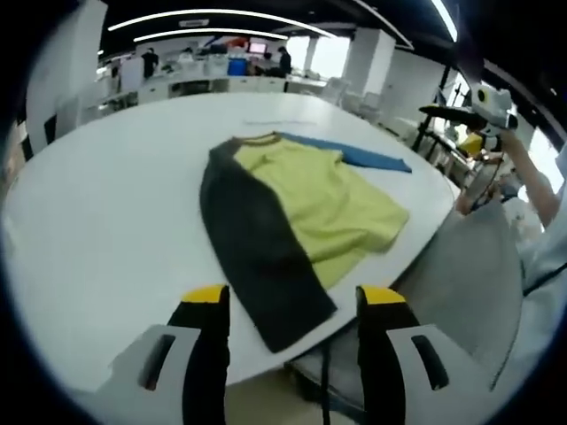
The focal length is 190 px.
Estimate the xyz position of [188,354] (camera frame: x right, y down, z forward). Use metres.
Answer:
(-0.038, 0.055, 0.046)

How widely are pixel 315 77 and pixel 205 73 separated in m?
3.229

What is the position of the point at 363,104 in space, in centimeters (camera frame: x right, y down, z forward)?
(149.0, -212.1, 325.0)

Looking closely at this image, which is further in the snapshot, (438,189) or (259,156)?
(438,189)

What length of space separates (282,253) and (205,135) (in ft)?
1.311

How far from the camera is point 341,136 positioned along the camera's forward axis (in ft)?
2.040

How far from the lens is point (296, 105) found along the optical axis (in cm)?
87.0

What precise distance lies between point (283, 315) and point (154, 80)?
307.4 centimetres

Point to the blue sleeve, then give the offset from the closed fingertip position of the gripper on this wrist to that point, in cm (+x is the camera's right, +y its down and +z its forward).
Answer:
[354,152], offset (19.2, -21.5, 39.7)

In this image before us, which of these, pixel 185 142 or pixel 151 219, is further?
pixel 185 142

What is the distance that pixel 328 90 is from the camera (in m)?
2.319

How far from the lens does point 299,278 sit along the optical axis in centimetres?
20.2

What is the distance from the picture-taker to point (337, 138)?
1.961ft

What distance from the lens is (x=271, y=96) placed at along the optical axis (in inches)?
37.37

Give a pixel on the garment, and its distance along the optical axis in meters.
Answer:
(306,199), 0.312 meters

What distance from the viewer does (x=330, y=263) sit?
0.231 meters

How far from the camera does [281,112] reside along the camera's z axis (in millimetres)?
716

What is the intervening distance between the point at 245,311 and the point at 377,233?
214 mm

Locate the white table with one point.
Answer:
[106,204]

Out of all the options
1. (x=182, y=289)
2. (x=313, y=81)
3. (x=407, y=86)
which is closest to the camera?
(x=182, y=289)

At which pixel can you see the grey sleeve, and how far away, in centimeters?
(257, 252), 21.5 centimeters
